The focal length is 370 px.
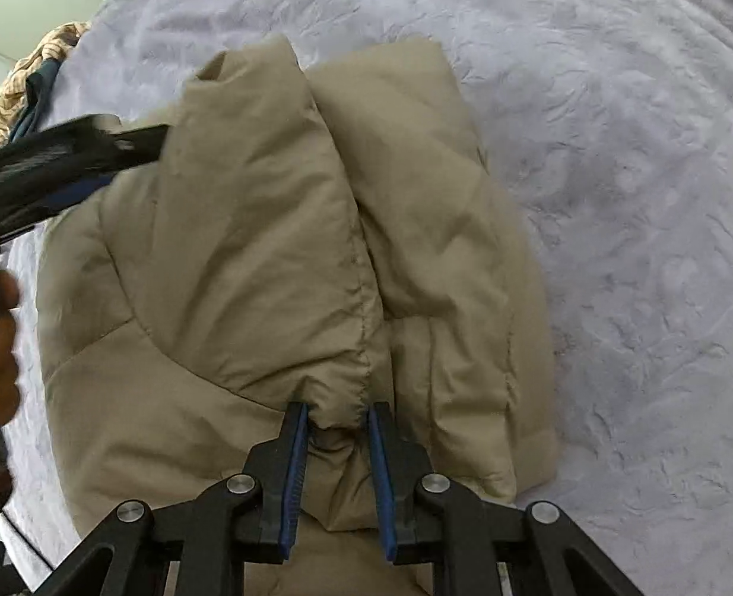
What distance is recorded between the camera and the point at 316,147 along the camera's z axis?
0.123m

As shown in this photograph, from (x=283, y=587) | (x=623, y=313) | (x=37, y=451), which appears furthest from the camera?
(x=37, y=451)

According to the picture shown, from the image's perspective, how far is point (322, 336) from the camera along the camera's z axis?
11.9cm

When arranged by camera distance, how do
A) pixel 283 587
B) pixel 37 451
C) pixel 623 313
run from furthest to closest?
pixel 37 451, pixel 623 313, pixel 283 587

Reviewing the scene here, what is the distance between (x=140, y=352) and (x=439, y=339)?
11.8cm

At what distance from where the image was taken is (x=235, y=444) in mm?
120

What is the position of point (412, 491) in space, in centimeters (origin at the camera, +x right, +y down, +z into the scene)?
(1.1, 4.4, 7.6)

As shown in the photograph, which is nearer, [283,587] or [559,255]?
[283,587]

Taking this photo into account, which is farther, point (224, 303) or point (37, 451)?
point (37, 451)

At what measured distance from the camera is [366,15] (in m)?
0.239

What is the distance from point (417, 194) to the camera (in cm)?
12.6

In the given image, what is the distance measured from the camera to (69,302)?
125mm

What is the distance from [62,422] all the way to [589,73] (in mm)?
344

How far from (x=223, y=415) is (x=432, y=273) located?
91mm

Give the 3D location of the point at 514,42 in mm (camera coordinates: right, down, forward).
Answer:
(102, -171, 185)

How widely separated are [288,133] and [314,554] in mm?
162

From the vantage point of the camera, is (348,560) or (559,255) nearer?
(348,560)

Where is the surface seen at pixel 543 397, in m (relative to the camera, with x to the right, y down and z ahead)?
(0.076, 0.041, 0.138)

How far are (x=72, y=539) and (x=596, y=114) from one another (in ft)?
2.110

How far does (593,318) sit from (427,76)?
13.1cm

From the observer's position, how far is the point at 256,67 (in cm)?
11.6

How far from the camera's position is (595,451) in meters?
0.137

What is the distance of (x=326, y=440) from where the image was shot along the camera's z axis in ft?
0.398
